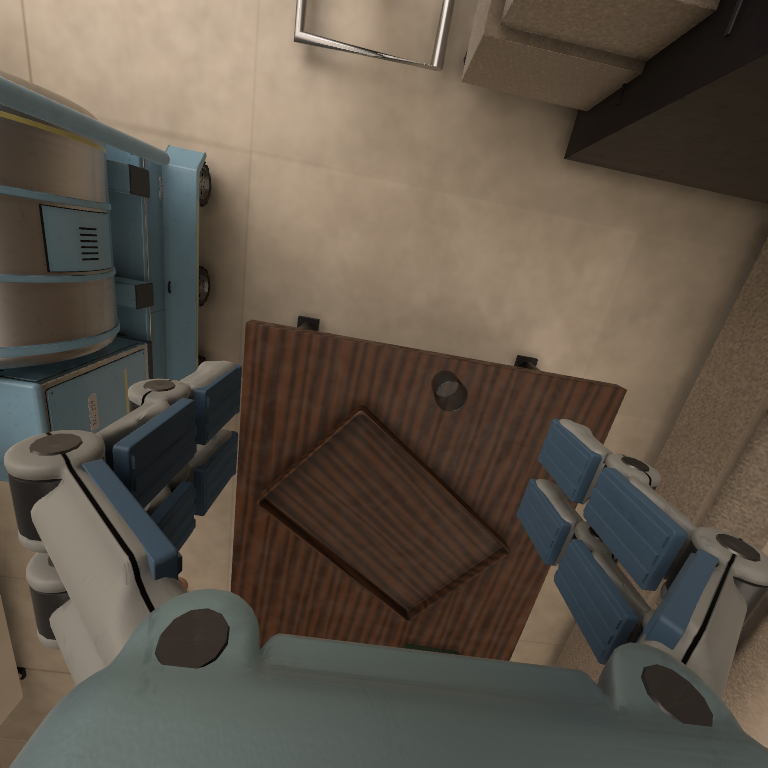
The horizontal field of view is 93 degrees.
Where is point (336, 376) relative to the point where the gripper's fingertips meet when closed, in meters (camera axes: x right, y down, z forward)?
(-0.113, -0.042, 0.700)

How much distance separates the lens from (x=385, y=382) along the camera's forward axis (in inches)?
33.57

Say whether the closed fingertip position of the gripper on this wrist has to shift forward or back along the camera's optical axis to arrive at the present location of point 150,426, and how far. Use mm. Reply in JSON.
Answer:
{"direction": "back", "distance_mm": 61}

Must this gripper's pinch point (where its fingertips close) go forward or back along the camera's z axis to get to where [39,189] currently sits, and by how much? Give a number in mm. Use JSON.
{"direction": "forward", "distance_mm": 447}

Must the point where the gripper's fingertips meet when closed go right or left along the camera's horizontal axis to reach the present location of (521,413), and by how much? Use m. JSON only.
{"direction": "right", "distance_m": 0.331}

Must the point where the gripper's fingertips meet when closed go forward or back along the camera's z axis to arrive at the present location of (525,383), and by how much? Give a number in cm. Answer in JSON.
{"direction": "forward", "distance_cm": 71.0}

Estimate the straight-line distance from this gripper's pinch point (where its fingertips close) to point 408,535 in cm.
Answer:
93.4

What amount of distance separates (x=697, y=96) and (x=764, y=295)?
0.756 metres

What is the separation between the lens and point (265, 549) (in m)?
1.015

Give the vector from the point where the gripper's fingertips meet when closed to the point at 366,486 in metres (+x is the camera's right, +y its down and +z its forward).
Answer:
(-0.048, 0.240, 0.792)

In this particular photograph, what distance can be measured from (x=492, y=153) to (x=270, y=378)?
2.974 ft

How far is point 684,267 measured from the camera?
1.175m

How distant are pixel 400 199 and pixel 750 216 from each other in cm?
108.6

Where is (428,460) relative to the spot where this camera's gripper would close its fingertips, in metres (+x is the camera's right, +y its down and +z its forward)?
(0.111, 0.170, 0.777)

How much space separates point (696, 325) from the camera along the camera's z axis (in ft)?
4.066

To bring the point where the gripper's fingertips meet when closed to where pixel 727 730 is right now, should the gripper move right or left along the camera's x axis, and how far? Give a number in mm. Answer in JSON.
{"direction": "right", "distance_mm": 39}

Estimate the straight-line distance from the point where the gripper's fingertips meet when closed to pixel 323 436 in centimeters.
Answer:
77.4

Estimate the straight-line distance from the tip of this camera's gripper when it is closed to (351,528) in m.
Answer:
0.918

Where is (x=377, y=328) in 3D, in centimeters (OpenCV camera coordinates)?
(-2.2, -18.8, 123.2)

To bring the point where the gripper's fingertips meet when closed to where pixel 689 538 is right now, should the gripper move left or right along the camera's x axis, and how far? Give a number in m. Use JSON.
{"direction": "right", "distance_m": 0.073}
